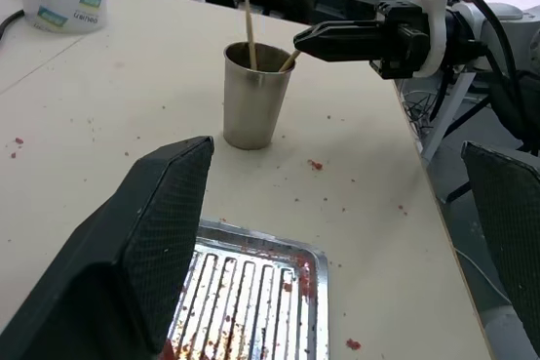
To pick up the cup, how wide is it across?
1: 102 mm
2: 200 mm
3: 52 mm
4: 392 mm
3: 52 mm
Compute the real length of the cup.
1: 98 mm
2: 34 mm
3: 58 mm
4: 166 mm
1: 98 mm
How far apart, point to point, are the wooden skewer near column 289, row 62 and the cup near column 254, row 93?
1: 73 mm
2: 133 mm
3: 22 mm
4: 40 mm
4: 40 mm
depth from camera for the cup
1: 334 mm
2: 224 mm
1: 334 mm
